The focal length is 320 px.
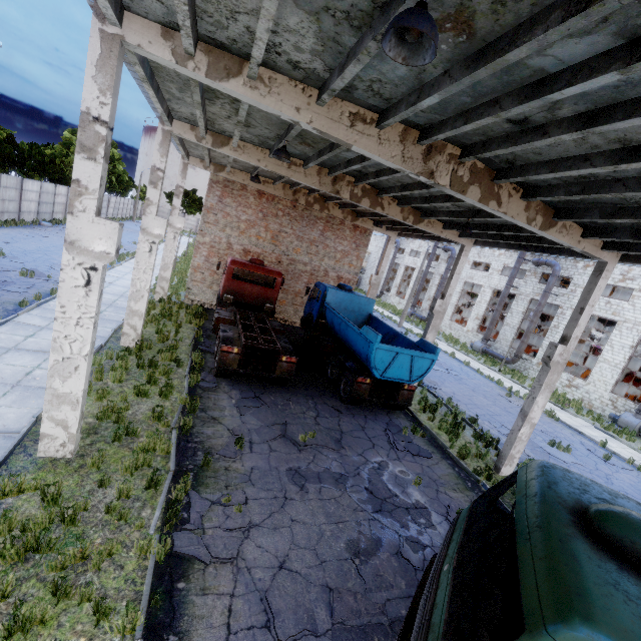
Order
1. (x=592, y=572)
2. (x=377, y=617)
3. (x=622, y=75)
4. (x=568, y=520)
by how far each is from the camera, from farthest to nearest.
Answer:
(x=377, y=617) → (x=622, y=75) → (x=568, y=520) → (x=592, y=572)

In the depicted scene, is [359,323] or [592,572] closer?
[592,572]

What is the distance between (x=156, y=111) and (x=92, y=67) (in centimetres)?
607

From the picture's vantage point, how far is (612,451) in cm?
1659

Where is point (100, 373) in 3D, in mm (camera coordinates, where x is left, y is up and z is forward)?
(6361, -1521, 9273)

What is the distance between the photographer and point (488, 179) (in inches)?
295

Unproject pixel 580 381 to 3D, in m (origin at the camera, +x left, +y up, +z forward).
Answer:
(-20.72, -4.83, 25.55)

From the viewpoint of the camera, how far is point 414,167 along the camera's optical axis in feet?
22.6

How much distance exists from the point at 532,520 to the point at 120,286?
21.1m

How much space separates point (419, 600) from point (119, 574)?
444 centimetres

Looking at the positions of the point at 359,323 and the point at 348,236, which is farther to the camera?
the point at 348,236

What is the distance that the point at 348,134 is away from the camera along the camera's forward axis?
629cm

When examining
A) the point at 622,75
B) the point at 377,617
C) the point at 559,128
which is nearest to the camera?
the point at 622,75

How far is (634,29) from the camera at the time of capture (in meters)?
3.16

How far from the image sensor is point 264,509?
6.79 m

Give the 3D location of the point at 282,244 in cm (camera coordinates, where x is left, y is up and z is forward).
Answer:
(236, 475, 2014)

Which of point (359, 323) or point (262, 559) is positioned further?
point (359, 323)

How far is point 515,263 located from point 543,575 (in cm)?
3470

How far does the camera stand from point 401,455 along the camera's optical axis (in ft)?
34.1

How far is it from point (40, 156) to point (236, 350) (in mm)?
40813

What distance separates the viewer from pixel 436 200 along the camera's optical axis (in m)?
11.0

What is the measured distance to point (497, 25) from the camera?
3514 millimetres

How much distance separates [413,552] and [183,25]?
10.1 metres
